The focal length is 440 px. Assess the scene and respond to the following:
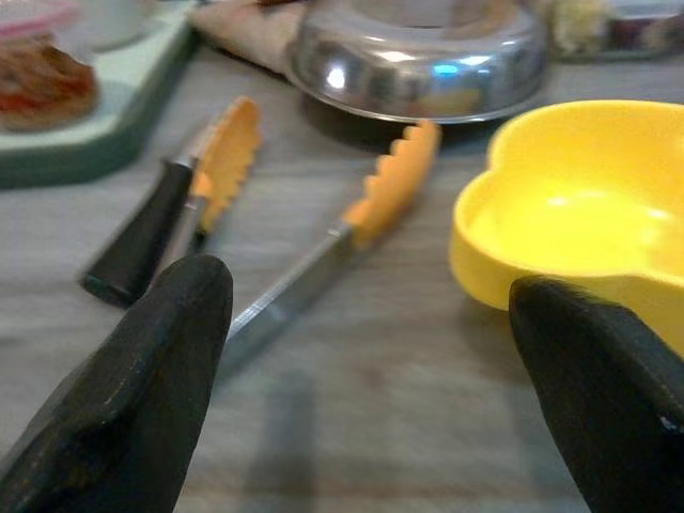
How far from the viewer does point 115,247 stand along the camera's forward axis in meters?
0.179

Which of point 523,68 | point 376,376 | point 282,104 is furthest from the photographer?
point 282,104

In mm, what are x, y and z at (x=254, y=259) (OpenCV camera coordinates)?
(-39, 2, 183)

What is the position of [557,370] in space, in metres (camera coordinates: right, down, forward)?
(0.040, 0.022, 0.082)

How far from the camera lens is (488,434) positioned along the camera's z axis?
12.9 centimetres

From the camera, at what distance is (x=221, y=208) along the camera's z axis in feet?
0.669

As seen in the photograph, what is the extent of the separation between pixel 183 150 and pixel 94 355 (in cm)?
20.0

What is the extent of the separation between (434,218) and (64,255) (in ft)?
0.558

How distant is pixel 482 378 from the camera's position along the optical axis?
0.465ft

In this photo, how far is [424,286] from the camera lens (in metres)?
0.172

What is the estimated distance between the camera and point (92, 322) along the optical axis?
0.166 meters

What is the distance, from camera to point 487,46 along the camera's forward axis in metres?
0.236

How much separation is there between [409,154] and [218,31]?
0.931 feet

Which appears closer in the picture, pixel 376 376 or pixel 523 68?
pixel 376 376

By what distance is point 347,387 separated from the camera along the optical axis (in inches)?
5.59

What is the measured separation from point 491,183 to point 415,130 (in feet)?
0.204

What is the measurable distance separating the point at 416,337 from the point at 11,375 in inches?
5.65

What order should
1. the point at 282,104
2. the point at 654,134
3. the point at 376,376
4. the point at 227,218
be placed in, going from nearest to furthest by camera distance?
the point at 376,376 < the point at 654,134 < the point at 227,218 < the point at 282,104

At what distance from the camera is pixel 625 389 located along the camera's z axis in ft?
0.209

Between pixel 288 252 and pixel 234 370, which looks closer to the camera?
pixel 234 370

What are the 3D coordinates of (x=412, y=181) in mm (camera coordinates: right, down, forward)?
(27, -32, 186)

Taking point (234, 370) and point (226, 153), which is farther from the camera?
point (226, 153)

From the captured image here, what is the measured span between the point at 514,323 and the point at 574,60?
325 millimetres
